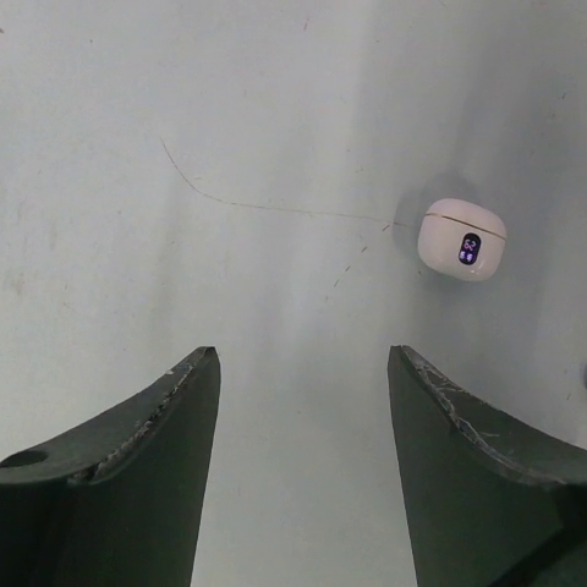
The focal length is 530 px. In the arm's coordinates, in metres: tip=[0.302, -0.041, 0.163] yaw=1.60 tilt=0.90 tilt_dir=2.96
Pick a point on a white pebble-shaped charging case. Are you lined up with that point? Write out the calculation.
White pebble-shaped charging case: pixel (461, 243)
Going straight down, the gripper lands at: (237, 327)
Gap right in the picture ≈ 0.127 m
Gap up in the picture ≈ 0.048 m
Picture right, in the arm's axes = (cos(yaw), sin(yaw)) = (cos(1.60), sin(1.60)) = (-0.029, 1.000)
Picture up, in the arm's axes = (-sin(yaw), cos(yaw)) = (-1.000, -0.029)
Move = gap right × picture right + gap up × picture up = 0.127 × (-0.029, 1.000) + 0.048 × (-1.000, -0.029) = (-0.052, 0.126) m
Goal = tip + move = (0.302, -0.041) + (-0.052, 0.126) = (0.250, 0.085) m
Distance to move = √((-0.052)² + 0.126²) = 0.136 m
Lined up (within 0.02 m)? 0.136 ≥ 0.02, so no
